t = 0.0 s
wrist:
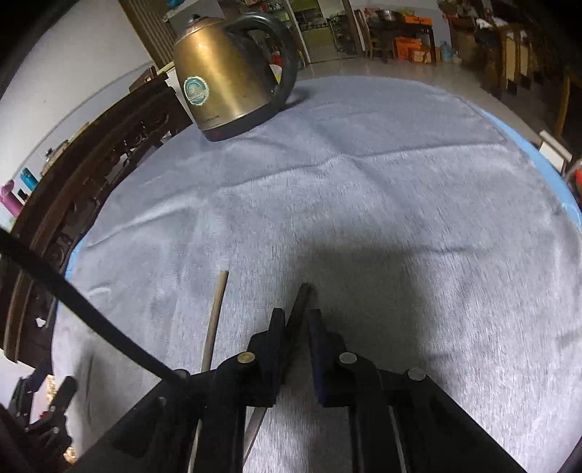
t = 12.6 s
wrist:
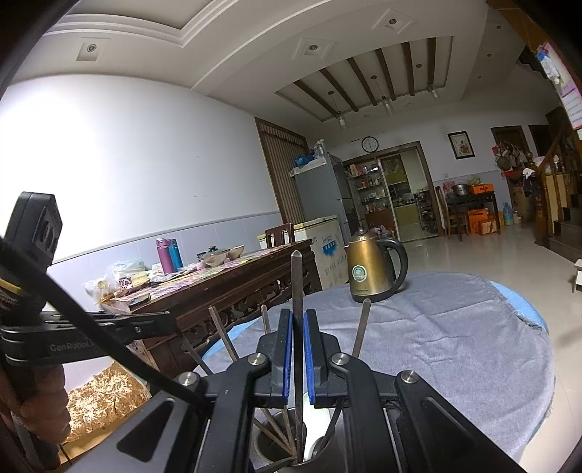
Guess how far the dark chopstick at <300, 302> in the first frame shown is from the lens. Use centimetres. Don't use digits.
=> fourteen centimetres
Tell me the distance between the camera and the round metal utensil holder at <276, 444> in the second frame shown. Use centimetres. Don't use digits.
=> seventeen centimetres
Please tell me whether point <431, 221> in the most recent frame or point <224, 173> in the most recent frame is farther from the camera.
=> point <431, 221> in the most recent frame
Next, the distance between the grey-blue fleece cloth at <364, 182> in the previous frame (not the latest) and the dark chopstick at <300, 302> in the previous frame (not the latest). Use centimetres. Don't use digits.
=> eleven centimetres
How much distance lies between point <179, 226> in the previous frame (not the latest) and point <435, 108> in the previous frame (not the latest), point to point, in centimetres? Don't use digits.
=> thirty-six centimetres
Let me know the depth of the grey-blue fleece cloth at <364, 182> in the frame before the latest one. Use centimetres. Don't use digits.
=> seventeen centimetres
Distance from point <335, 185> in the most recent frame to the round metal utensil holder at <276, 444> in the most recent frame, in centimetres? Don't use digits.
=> three hundred seventeen centimetres
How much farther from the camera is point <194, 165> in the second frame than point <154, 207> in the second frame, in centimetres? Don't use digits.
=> thirty-seven centimetres
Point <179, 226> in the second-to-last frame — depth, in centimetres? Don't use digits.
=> twenty-two centimetres
